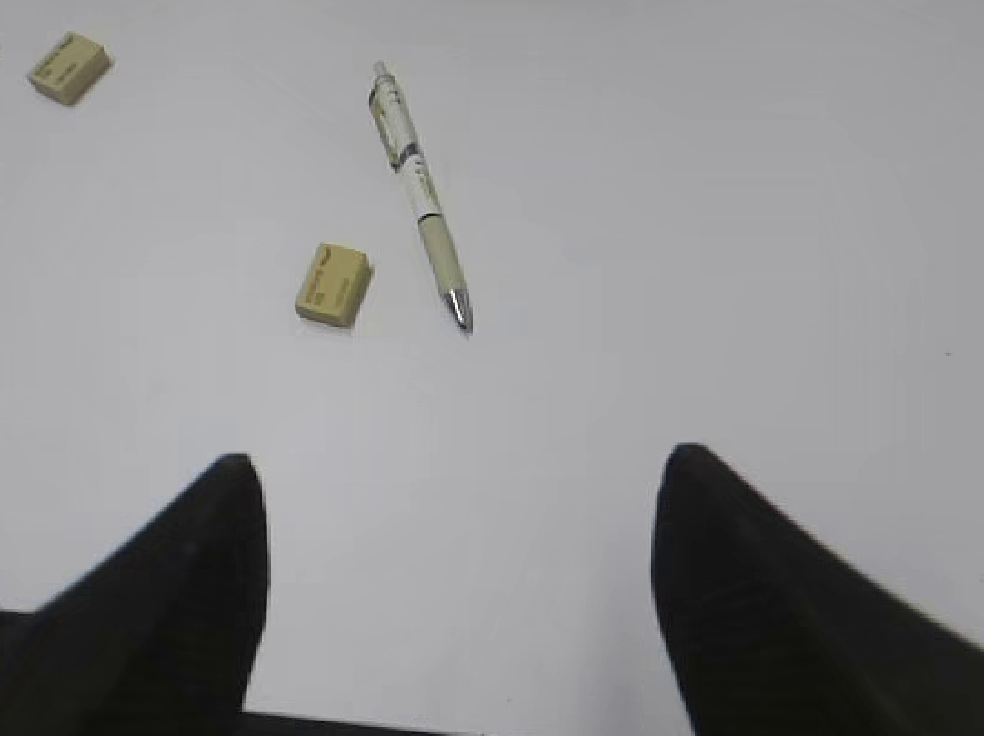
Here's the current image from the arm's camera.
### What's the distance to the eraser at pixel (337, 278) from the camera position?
37.0 cm

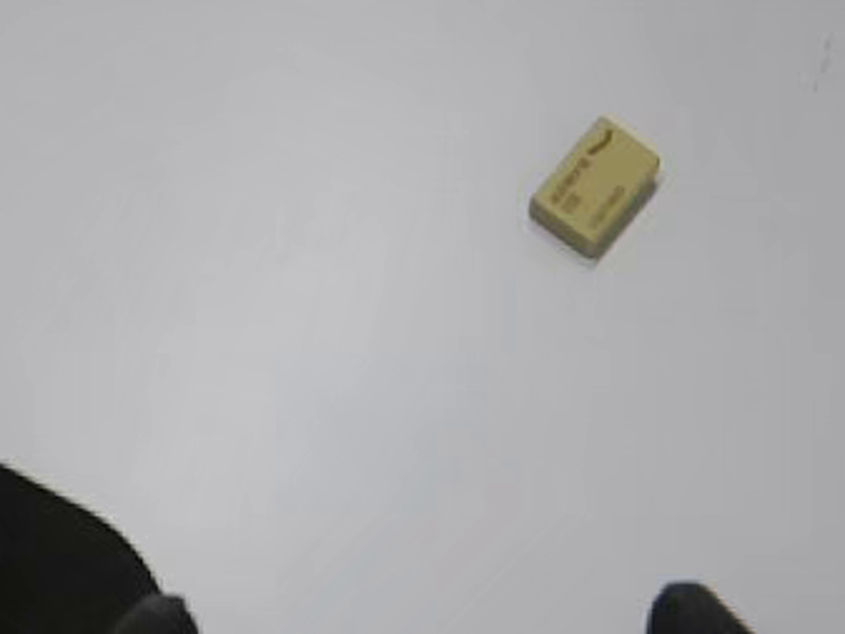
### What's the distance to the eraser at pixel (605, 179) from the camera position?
33.1 cm

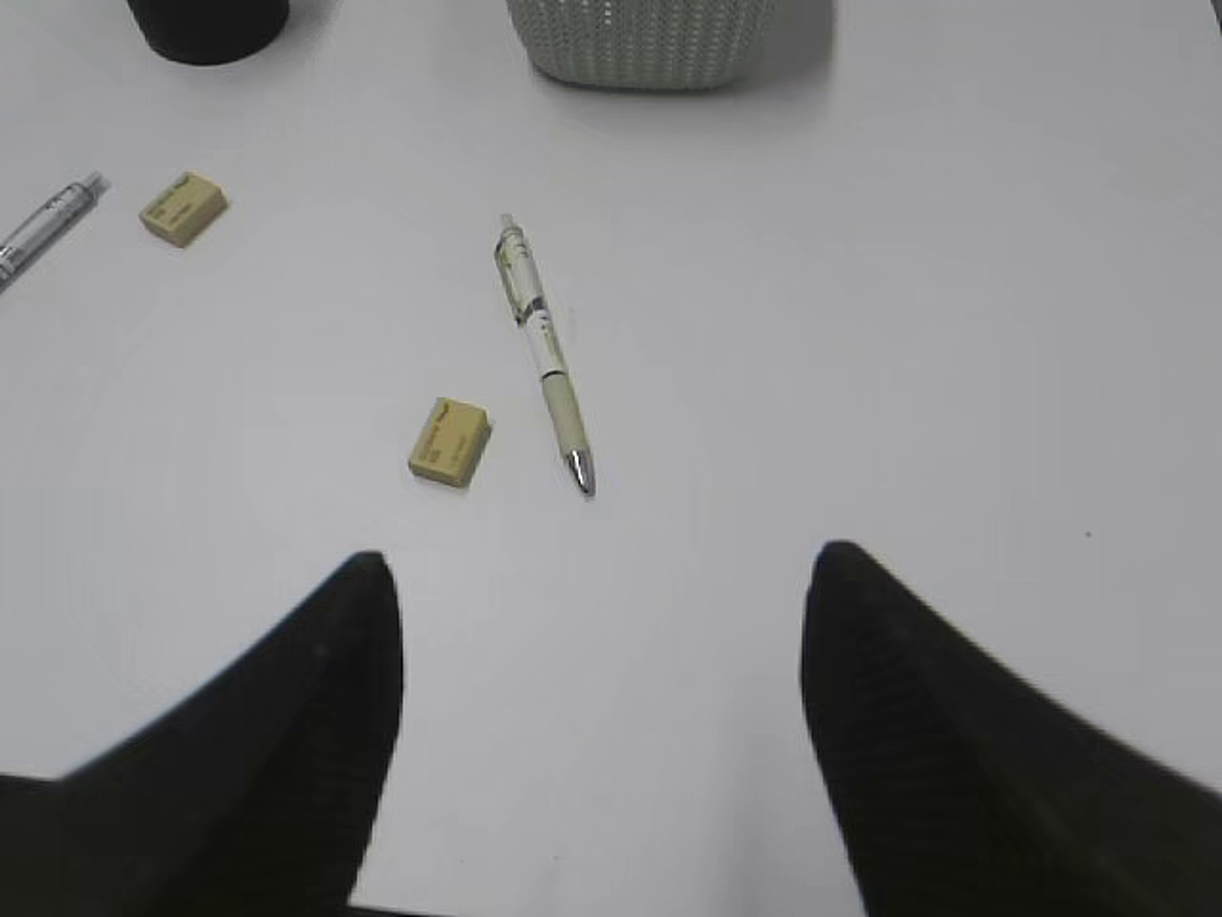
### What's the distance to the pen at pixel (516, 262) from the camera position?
41.8 cm

